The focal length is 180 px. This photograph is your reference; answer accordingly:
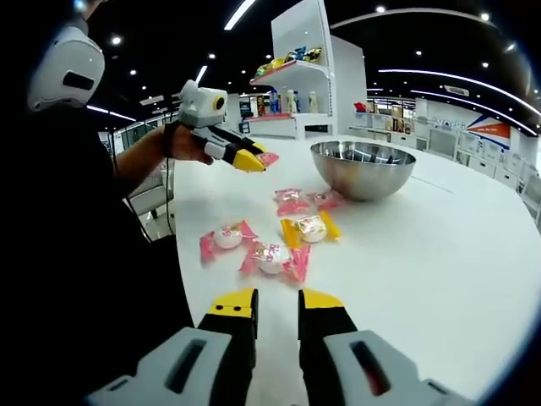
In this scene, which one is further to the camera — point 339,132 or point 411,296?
point 339,132

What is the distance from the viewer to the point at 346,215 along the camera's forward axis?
26.8 centimetres

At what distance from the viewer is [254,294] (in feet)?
0.31

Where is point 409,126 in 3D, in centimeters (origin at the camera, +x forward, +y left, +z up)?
(180.4, -181.4, 107.0)

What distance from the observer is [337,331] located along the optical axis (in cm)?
5.9

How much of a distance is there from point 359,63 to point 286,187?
3.80 meters

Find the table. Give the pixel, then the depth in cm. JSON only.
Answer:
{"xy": [423, 254], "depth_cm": 16.5}

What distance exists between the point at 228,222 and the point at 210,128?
171 mm

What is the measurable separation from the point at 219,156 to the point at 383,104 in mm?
7260

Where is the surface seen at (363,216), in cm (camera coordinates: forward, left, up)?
(25.8, -13.3, -2.1)

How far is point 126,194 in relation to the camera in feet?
0.97

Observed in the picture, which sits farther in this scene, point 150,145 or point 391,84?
point 391,84

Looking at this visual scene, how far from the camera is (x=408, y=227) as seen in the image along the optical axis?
0.22 metres

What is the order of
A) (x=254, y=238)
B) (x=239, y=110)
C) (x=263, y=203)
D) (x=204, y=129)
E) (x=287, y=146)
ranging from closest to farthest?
(x=254, y=238) < (x=204, y=129) < (x=263, y=203) < (x=287, y=146) < (x=239, y=110)

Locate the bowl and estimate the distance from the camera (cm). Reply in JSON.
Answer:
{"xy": [363, 169], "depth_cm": 22.0}

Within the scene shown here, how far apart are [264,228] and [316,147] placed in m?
0.19

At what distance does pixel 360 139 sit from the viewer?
101.6 centimetres

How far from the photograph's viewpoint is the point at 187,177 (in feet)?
1.79

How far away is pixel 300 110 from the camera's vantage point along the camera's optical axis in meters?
1.28
